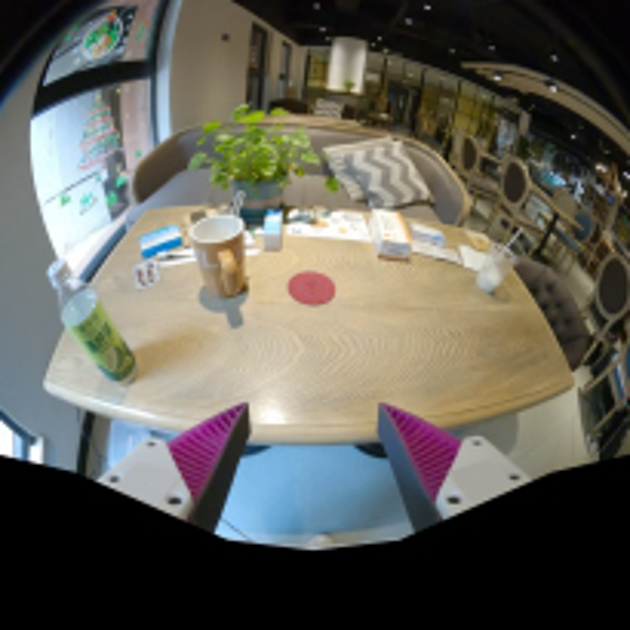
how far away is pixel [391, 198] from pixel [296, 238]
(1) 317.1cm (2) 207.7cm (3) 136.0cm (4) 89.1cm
4
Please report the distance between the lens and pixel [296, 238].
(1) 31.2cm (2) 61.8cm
2
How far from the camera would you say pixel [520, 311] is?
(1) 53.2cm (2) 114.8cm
1
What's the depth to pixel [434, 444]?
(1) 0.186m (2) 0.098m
2
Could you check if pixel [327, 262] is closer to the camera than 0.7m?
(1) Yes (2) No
1
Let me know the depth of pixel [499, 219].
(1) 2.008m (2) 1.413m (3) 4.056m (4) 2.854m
4
